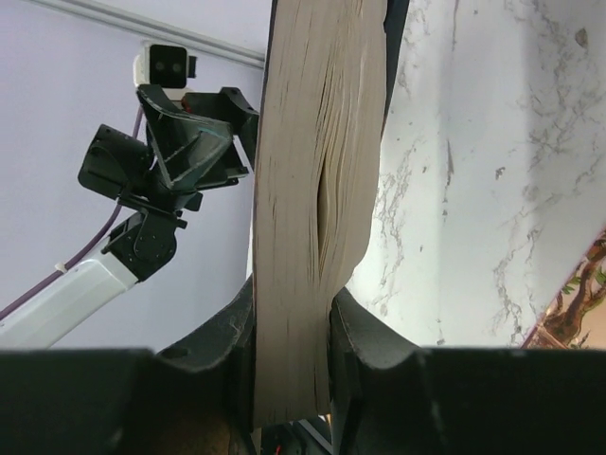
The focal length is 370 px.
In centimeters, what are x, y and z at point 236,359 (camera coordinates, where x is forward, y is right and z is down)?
(7.1, -1.2, 2.5)

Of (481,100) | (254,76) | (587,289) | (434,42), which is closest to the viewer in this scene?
(587,289)

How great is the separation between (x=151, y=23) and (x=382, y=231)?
72.3cm

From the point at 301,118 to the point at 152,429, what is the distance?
0.08 meters

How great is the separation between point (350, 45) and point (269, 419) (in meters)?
0.11

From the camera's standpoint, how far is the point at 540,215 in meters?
0.26

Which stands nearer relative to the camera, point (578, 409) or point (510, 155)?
point (578, 409)

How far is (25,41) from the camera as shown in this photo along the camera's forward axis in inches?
28.64

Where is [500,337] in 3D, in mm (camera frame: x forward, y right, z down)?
(279, 151, 83)

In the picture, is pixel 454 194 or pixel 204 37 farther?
pixel 204 37

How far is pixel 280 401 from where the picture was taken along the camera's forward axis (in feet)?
0.33

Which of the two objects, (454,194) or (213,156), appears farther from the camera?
(454,194)

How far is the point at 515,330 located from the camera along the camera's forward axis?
26.8 cm

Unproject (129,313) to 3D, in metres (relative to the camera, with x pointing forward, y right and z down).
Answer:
(0.804, -0.375, 0.185)

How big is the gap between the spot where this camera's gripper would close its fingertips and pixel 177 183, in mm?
201

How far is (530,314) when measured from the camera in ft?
0.85

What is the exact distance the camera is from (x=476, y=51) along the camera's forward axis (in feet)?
1.06

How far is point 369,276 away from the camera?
1.426 feet

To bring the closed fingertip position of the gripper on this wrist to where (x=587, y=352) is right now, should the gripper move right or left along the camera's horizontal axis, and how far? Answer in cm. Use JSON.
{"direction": "right", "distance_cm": 2.8}

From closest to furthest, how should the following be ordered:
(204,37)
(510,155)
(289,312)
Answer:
(289,312) → (510,155) → (204,37)

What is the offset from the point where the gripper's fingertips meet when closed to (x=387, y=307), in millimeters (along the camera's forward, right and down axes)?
(252, 96, 65)

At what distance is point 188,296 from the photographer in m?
0.86

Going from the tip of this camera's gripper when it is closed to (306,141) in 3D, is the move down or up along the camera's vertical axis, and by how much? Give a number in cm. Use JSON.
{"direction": "up", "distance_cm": 4.4}

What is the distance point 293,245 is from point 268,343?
0.090 feet

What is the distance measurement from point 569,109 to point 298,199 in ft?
0.81

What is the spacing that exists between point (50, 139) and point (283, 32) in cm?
83.1

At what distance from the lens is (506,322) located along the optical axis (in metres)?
0.28
